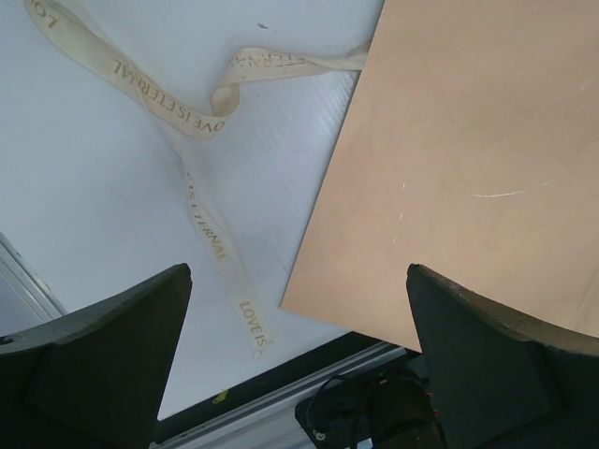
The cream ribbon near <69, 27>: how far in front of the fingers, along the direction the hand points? 198 millimeters.
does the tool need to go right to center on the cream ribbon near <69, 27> No.
